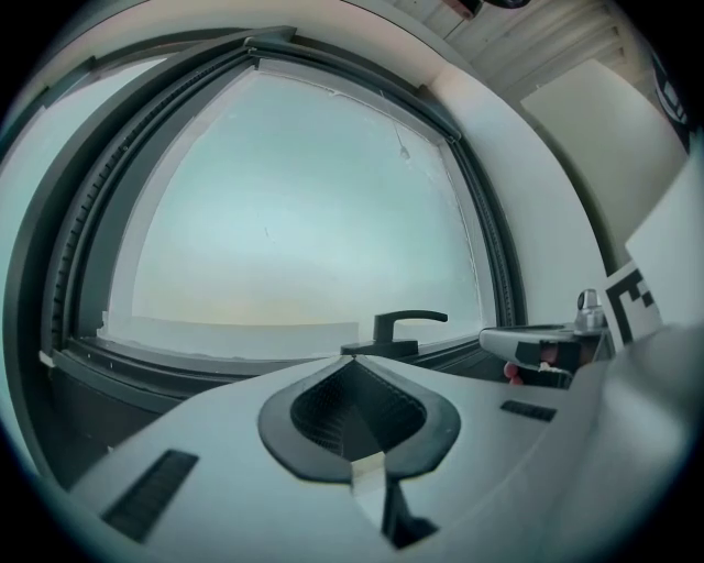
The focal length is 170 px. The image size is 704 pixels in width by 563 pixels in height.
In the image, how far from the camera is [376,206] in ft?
1.003

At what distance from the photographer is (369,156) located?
0.339 metres

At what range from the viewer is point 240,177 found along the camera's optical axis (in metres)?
0.202

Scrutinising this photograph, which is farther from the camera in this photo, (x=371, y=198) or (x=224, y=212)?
(x=371, y=198)

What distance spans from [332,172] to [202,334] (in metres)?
0.325

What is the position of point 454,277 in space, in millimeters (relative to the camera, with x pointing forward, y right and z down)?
(373, 254, -3)

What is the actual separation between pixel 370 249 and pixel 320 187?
0.135 meters

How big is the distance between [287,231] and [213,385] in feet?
0.651

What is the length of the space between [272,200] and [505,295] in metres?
0.568

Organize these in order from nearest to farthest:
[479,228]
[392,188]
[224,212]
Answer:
1. [224,212]
2. [392,188]
3. [479,228]

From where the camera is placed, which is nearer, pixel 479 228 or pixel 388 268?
pixel 388 268

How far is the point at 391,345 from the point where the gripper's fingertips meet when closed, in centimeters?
10.9

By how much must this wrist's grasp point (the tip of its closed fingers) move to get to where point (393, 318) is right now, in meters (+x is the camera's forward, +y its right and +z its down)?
(0.114, 0.049, 0.002)

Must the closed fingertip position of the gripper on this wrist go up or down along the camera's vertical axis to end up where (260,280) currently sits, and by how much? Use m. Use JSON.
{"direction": "up", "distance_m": 0.051}

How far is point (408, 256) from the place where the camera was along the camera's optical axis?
31.1 cm

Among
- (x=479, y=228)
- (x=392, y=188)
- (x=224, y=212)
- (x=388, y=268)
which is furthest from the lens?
(x=479, y=228)

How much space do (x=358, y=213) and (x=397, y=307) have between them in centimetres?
17.5

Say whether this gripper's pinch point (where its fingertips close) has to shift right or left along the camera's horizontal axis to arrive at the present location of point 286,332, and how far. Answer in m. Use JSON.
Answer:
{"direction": "left", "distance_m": 0.088}

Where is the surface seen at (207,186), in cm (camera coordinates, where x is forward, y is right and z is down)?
(17.7, -21.0, -13.4)

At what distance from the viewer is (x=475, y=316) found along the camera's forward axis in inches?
15.29

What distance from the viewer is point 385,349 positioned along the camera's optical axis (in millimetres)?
199

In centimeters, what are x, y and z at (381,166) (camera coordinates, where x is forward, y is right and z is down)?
(34.9, 6.9, -26.7)

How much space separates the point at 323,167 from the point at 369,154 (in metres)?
0.146

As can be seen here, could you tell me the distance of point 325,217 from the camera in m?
0.250

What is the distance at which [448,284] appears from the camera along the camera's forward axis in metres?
0.354

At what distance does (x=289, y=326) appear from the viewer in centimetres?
19.4
